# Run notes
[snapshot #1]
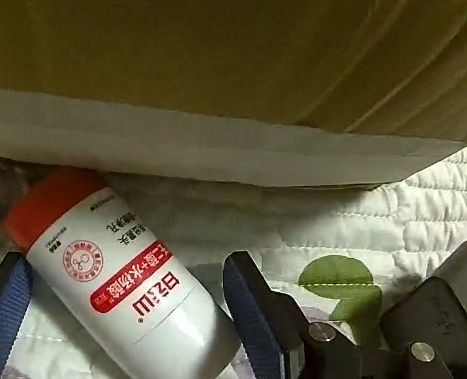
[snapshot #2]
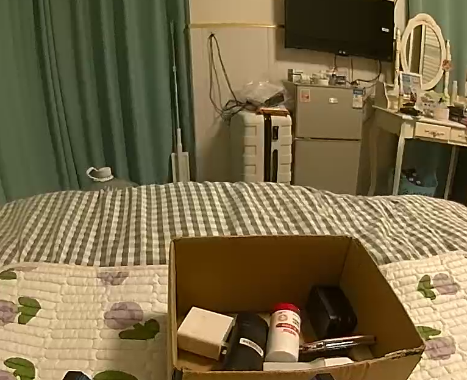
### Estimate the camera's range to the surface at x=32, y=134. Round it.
192 centimetres.

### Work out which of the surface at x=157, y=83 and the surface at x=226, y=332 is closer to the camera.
The surface at x=226, y=332.

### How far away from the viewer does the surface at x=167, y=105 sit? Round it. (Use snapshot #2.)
234 centimetres.

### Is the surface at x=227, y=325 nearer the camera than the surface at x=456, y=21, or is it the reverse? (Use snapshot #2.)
The surface at x=227, y=325.

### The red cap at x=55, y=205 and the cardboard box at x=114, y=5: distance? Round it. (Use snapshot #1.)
7 centimetres.

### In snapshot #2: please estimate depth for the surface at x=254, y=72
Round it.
227 centimetres.

